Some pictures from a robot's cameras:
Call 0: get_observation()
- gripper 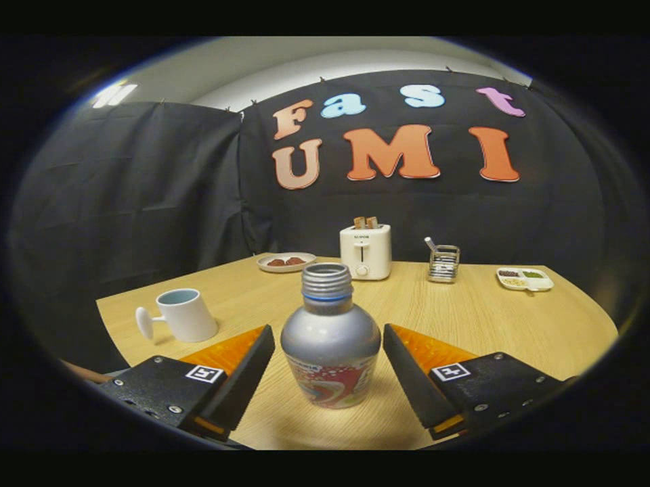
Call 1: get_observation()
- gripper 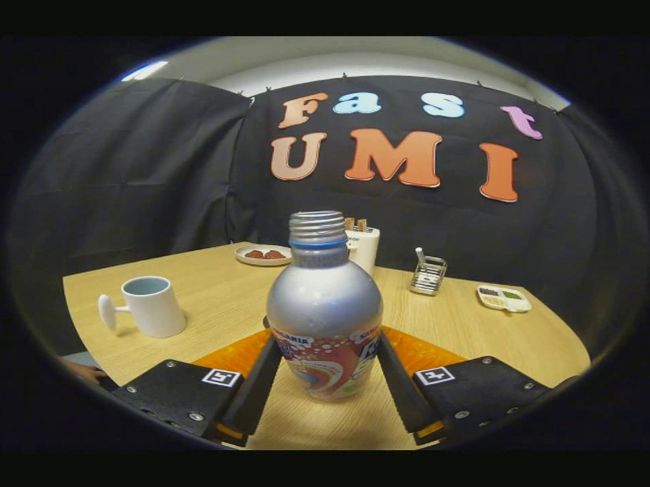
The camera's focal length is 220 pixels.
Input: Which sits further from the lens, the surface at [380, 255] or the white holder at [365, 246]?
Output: The surface at [380, 255].
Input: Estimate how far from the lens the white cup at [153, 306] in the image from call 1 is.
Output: About 21.3 cm.
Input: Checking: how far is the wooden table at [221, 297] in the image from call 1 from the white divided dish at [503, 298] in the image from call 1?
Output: About 71.8 cm.
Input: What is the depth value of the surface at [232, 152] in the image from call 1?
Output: About 100.1 cm.
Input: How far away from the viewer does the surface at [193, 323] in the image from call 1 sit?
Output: About 28.1 cm.
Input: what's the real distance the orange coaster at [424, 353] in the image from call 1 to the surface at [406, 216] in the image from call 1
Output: About 78.2 cm.
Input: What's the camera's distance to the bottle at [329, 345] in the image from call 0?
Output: About 12.1 cm.
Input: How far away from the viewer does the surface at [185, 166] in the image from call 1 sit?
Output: About 81.0 cm.
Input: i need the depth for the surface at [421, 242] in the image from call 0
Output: About 82.7 cm.
